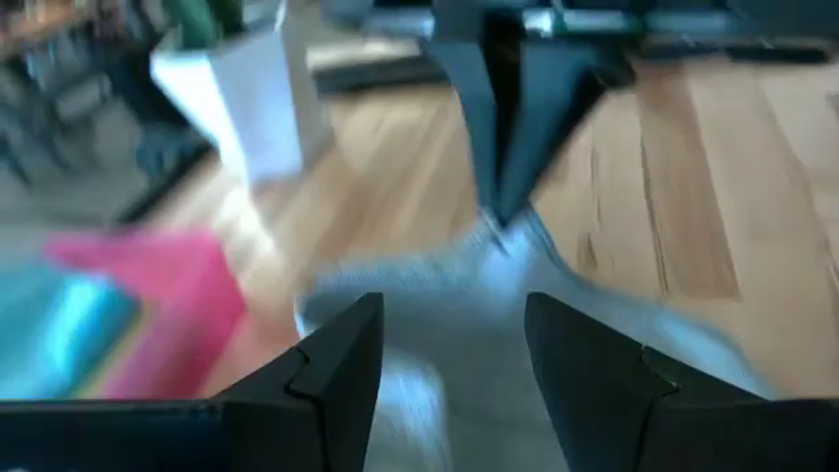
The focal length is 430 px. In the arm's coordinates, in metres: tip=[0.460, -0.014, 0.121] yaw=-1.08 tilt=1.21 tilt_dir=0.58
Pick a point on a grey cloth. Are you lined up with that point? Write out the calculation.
Grey cloth: pixel (462, 420)
Where the gripper would land if lowered straight down: below the image
Offset right in the image ≈ -0.021 m
Offset up in the image ≈ 0.033 m
Image right, in the arm's axes = (cos(yaw), sin(yaw)) = (cos(-1.08), sin(-1.08)) = (0.471, -0.882)
Image up, in the arm's axes = (-sin(yaw), cos(yaw)) = (0.882, 0.471)
Move = offset right × image right + offset up × image up = -0.021 × (0.471, -0.882) + 0.033 × (0.882, 0.471) = (0.019, 0.034) m
Goal = tip + move = (0.460, -0.014) + (0.019, 0.034) = (0.479, 0.020) m
Distance to move = √(0.019² + 0.034²) = 0.039 m
Lined up (within 0.02 m)? 0.039 ≥ 0.02, so no
